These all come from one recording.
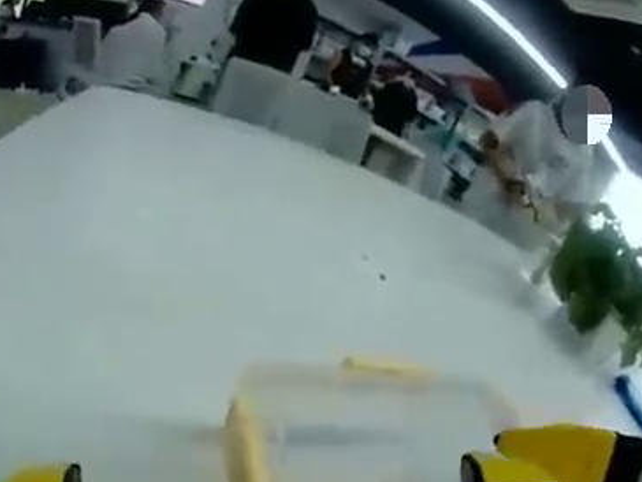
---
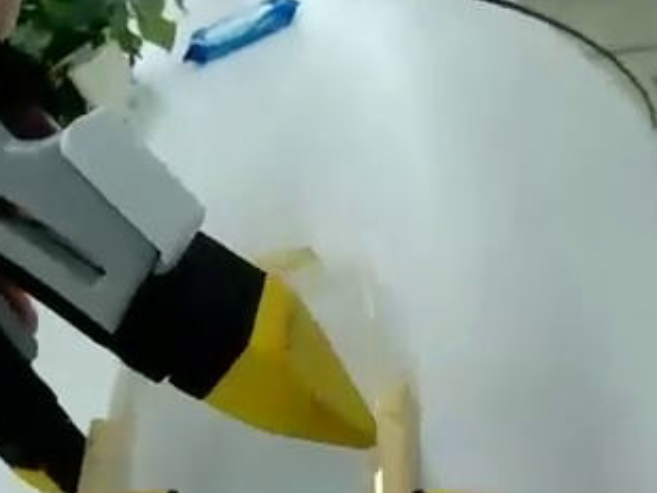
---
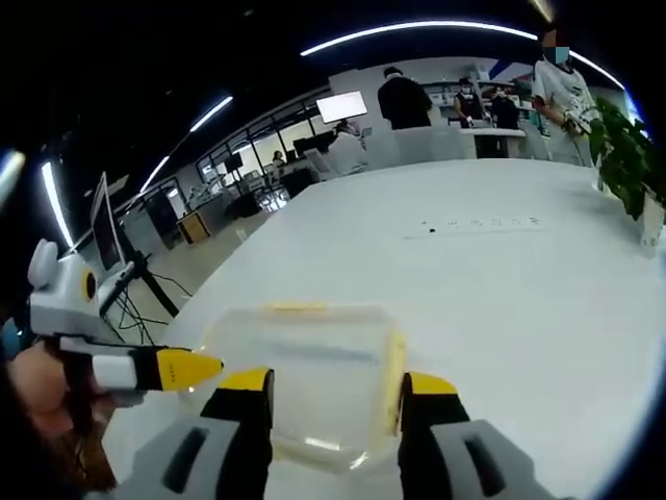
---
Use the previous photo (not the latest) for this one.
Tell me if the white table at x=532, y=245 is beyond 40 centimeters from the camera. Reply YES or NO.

NO.

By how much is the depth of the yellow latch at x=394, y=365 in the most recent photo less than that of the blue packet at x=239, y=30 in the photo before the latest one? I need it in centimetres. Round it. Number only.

43

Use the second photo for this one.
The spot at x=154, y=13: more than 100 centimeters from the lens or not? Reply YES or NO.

NO.

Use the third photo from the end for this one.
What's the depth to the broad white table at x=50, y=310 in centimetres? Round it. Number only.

19

